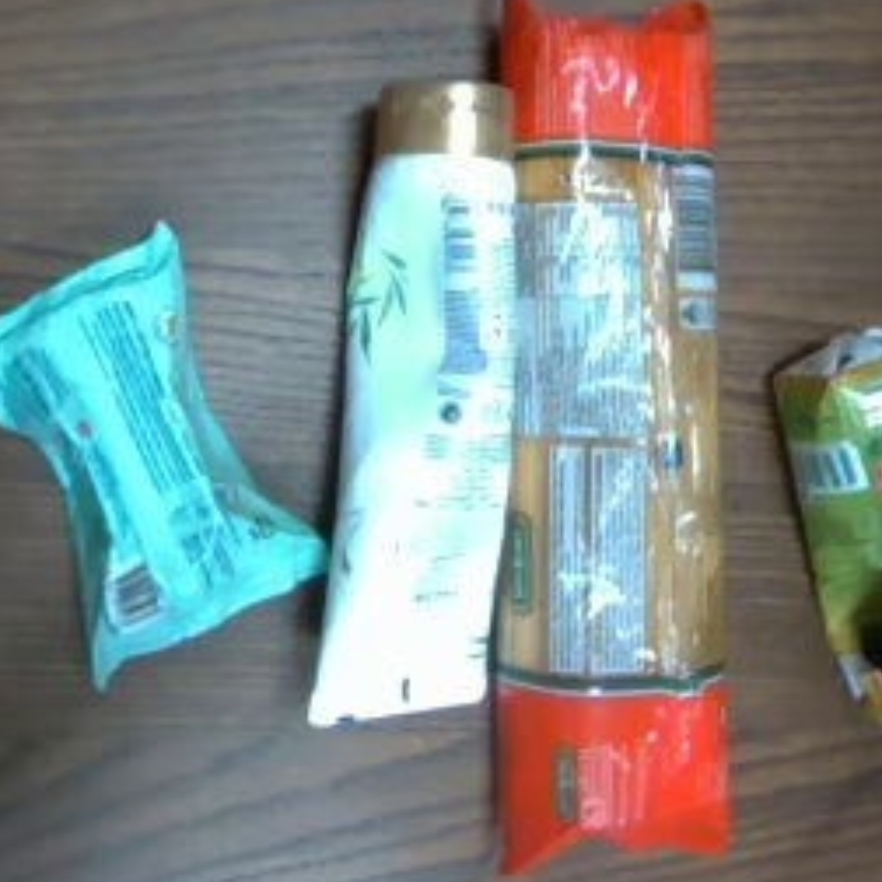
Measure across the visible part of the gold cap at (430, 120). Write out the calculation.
True size ≈ 4.5 cm
Edge pixels: (376, 120), (509, 120)
Size in the image = 509 - 376 = 133 px
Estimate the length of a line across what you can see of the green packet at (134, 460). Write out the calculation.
True size ≈ 12.0 cm
Edge pixels: (49, 293), (218, 623)
Size in the image = √((218 - 49)² + (623 - 293)²) = 371 px
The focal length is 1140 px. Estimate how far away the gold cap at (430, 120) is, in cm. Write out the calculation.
Distance from the camera = focal length × true size / size in the image = 1140 × 4.5 / 133 = 38.6 cm
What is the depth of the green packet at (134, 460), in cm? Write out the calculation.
Distance from the camera = focal length × true size / size in the image = 1140 × 12.0 / 371 = 36.9 cm
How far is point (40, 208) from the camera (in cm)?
38.7
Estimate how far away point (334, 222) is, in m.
0.41
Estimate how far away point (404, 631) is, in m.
0.37
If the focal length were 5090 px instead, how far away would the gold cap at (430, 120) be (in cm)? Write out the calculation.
Distance from the camera = focal length × true size / size in the image = 5090 × 4.5 / 133 = 172.2 cm
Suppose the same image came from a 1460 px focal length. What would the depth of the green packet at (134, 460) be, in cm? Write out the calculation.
Distance from the camera = focal length × true size / size in the image = 1460 × 12.0 / 371 = 47.2 cm
